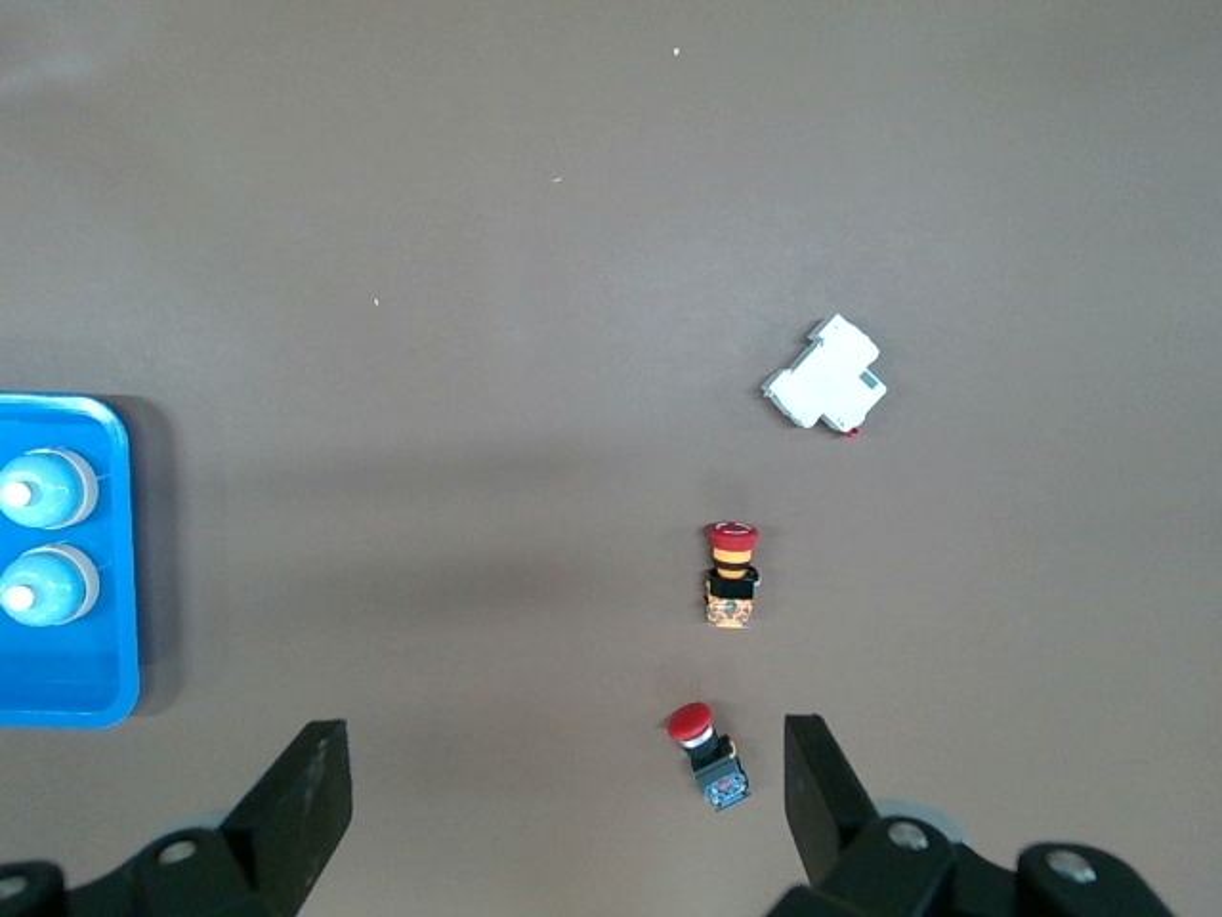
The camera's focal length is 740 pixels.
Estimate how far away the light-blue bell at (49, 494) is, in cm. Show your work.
True size ~ 5.9 cm
Endpoints: (49, 449), (49, 528)
Size in the image = 528 - 449 = 79 px
Distance = focal length * true size / size in the image = 740 * 5.9 / 79 = 55.3 cm
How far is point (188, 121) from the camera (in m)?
0.555
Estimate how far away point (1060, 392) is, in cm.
56.6
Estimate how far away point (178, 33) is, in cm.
54.7
